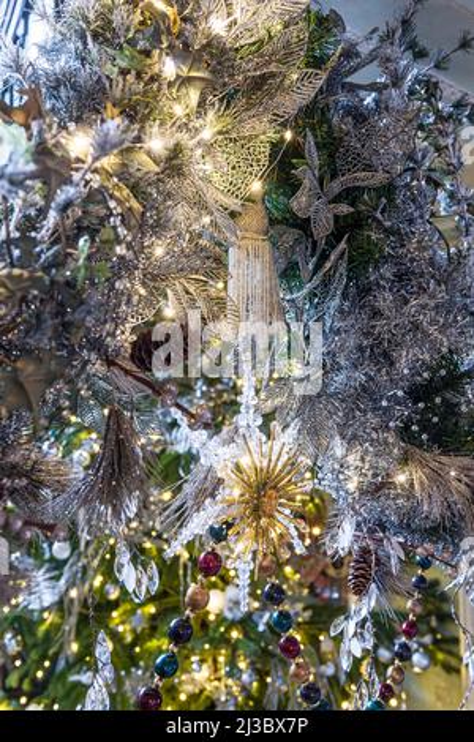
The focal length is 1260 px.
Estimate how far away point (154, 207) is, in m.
1.040
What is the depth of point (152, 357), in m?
1.183
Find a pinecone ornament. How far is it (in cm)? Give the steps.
Pixel: (362, 570)
Endpoints: (357, 597), (368, 543)
Apparent size = √((368 − 357)² + (597 − 543)²) = 55 px
Actual size ≈ 5.7 cm
Depth = focal length × actual size ÷ apparent size = 1260 × 5.7 ÷ 55 = 130.6 cm
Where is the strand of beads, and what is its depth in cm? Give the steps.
Pixel: (184, 624)
Endpoints: (146, 709), (225, 526)
Apparent size = √((225 − 146)² + (709 − 526)²) = 199 px
Actual size ≈ 18.6 cm
Depth = focal length × actual size ÷ apparent size = 1260 × 18.6 ÷ 199 = 117.8 cm
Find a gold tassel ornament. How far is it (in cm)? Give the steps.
Pixel: (255, 269)
Endpoints: (250, 204), (258, 321)
Apparent size = √((258 − 250)² + (321 − 204)²) = 117 px
Actual size ≈ 11.0 cm
Depth = focal length × actual size ÷ apparent size = 1260 × 11.0 ÷ 117 = 118.5 cm
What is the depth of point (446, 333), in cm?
126.2
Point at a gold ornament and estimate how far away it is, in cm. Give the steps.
Pixel: (266, 499)
Endpoints: (258, 562), (272, 428)
Apparent size = √((272 − 258)² + (562 − 428)²) = 135 px
Actual size ≈ 12.6 cm
Depth = focal length × actual size ÷ apparent size = 1260 × 12.6 ÷ 135 = 117.6 cm
